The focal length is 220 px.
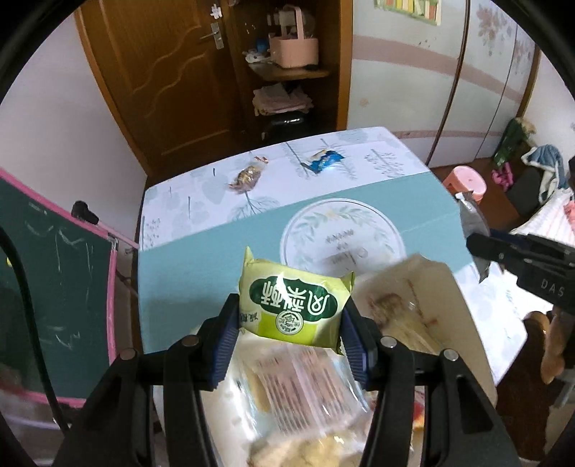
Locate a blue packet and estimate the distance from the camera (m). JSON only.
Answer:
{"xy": [325, 160], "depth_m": 0.411}

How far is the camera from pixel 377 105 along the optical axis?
2.706ft

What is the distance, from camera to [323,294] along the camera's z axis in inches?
3.81

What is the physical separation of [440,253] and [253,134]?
4.648 ft

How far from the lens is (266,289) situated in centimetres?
9.8

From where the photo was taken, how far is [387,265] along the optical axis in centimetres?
31.1

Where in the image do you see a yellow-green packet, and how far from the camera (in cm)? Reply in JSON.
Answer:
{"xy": [293, 305], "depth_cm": 9.5}

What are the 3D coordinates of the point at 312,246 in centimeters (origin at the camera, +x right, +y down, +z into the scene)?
(4.2, 0.5, 33.8)

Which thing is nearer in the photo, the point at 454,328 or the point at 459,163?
the point at 454,328

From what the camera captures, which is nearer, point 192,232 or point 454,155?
point 192,232

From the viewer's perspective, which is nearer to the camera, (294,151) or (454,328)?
(454,328)

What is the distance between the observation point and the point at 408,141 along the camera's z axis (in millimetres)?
1061

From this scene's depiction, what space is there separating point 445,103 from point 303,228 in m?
1.285

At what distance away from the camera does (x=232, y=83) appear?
1.080 meters

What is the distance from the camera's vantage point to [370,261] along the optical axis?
31.6 centimetres

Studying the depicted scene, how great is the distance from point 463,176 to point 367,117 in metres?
0.632

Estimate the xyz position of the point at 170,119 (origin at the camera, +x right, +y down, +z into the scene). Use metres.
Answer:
(-0.759, -0.816, 1.138)

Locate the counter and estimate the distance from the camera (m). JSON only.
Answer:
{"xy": [377, 151], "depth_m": 0.449}

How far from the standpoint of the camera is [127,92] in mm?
846

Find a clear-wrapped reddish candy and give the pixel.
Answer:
(248, 176)

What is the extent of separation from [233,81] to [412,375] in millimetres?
1505
